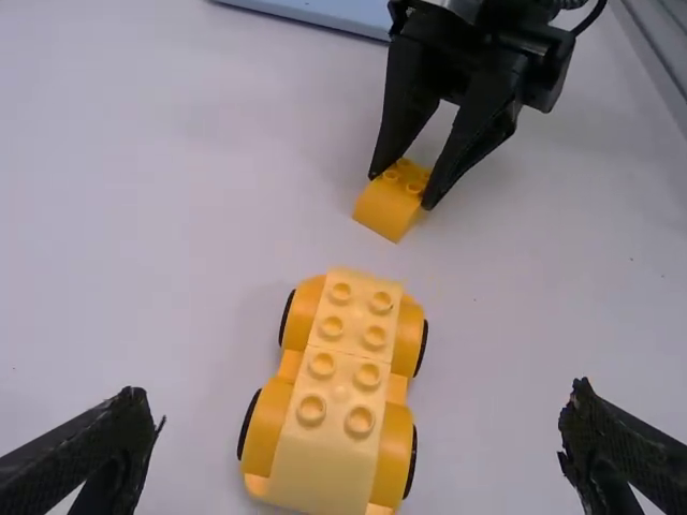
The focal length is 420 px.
- depth to the surface at (282,203): 253 mm
- depth to the surface at (480,233): 259 mm
- depth to the surface at (425,177): 251 mm
